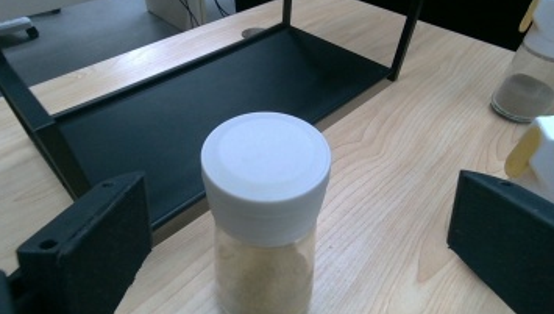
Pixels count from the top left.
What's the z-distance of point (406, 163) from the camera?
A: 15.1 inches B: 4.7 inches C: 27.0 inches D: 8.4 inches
A: 15.1 inches

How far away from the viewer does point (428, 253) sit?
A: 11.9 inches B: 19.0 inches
A: 11.9 inches

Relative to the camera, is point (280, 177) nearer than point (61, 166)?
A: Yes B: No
A: Yes

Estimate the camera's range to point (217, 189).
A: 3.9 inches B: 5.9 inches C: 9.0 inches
B: 5.9 inches

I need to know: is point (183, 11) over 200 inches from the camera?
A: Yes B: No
B: No

